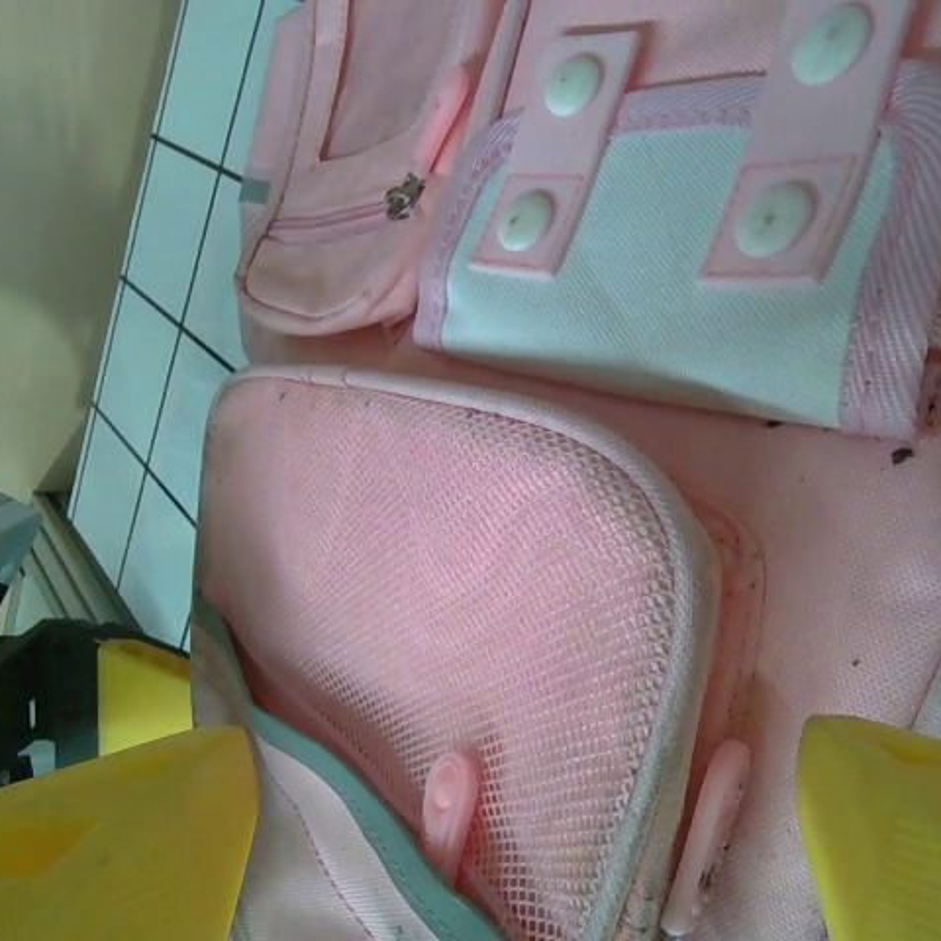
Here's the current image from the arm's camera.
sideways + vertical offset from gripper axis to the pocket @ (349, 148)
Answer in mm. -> left by 56 mm, up by 56 mm
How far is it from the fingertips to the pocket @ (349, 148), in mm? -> 235 mm
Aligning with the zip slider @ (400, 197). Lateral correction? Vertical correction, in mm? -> left by 33 mm, up by 45 mm
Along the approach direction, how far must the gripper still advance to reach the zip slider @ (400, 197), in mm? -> 171 mm
